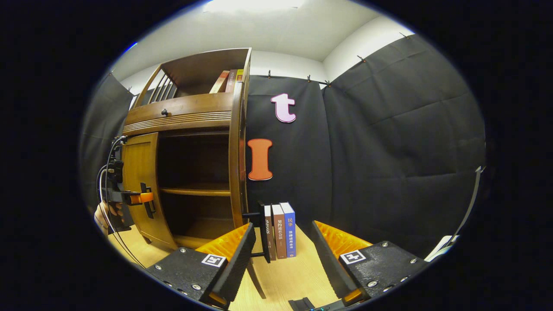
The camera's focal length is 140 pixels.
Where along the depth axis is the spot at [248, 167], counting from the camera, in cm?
93.5 cm or so.

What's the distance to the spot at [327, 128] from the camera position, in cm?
The camera is 103.7 cm from the spot at [327, 128].

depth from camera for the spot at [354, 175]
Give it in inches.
Roughly 30.9 in.

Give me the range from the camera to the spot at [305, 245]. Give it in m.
Around 0.536 m.

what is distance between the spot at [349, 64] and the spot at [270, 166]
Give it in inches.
About 70.5 in, straight-line.

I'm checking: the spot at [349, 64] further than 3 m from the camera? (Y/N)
N

